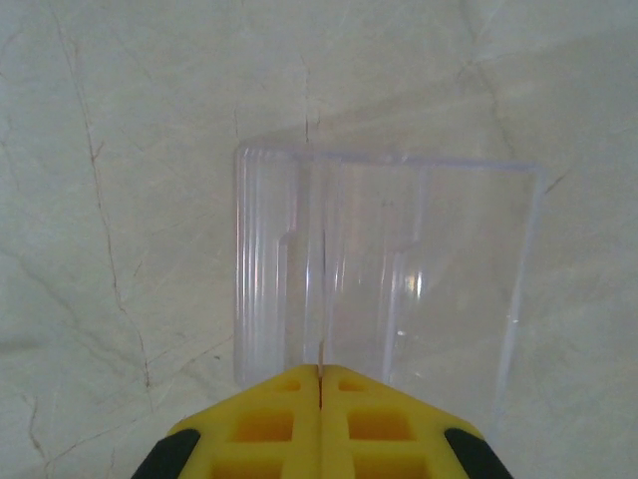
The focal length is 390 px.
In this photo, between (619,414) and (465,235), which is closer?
(465,235)

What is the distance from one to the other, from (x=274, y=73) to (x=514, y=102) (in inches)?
3.97

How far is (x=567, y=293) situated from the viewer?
192 millimetres

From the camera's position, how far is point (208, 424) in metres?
0.065

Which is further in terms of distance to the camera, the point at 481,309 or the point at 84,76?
the point at 481,309

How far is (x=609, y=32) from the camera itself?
16.2cm

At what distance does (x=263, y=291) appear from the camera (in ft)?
0.544

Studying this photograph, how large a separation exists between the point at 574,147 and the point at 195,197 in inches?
6.51

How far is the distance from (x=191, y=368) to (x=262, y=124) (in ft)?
0.353

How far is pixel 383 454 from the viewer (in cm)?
5.7

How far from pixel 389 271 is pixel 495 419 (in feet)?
0.350

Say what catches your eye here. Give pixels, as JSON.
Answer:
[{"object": "clear plastic sleeve", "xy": [389, 289]}]

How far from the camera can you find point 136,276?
15.6 centimetres

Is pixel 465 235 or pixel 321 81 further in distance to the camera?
pixel 465 235

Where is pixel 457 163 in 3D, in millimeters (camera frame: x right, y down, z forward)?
(61, -33, 166)

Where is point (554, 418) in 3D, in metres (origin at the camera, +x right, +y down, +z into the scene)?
(0.131, 0.097, 0.211)

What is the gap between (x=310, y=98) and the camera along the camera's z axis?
0.492 feet

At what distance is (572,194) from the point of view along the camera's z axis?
0.586ft
